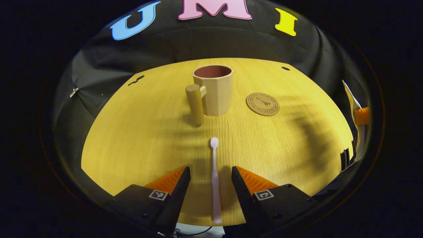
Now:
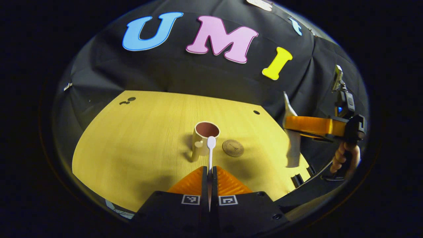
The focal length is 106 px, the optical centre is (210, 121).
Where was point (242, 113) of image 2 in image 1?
[269, 69]
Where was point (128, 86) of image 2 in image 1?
[136, 69]
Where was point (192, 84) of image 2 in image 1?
[200, 47]
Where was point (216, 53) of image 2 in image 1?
[213, 13]
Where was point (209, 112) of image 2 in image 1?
hidden
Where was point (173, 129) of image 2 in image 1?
[179, 91]
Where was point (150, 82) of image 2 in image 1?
[155, 58]
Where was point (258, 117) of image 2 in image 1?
[289, 73]
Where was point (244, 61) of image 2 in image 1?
[249, 17]
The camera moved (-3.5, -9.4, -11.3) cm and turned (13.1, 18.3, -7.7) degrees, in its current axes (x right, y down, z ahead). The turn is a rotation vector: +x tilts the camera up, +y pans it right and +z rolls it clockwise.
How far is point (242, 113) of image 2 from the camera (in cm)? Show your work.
In image 1: (269, 69)
Lens distortion: too large to triangulate
Depth by eye ≈ 64.1 cm
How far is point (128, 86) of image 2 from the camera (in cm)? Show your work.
In image 1: (136, 69)
Lens distortion: too large to triangulate
Depth by eye ≈ 51.4 cm
